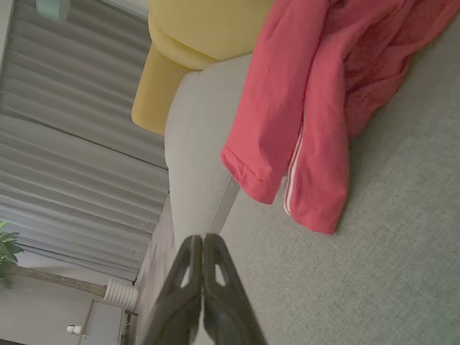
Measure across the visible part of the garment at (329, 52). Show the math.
Actual size ~ 10.6 cm
Edges: (267, 16), (397, 91)
Size in pixels = sqrt((397 - 267)**2 + (91 - 16)**2) = 150 px
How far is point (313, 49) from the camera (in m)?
0.204
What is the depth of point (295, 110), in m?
0.227
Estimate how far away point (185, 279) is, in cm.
8.6
